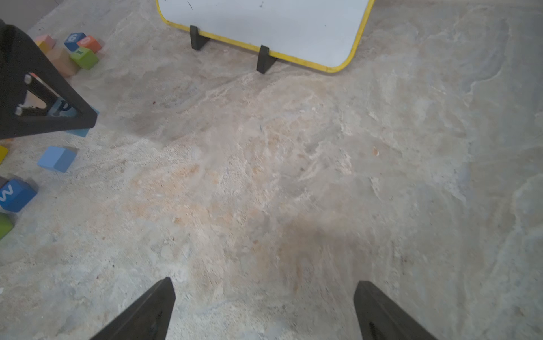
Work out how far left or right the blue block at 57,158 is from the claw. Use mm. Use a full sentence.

Relative to the jaws, the side-to-side position of the blue block at 57,158 is 284mm left.

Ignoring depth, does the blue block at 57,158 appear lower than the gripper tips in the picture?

No.

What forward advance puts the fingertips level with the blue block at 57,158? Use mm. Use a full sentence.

Along the tool axis, the blue block at 57,158 sits beyond the tool tip by 181mm.

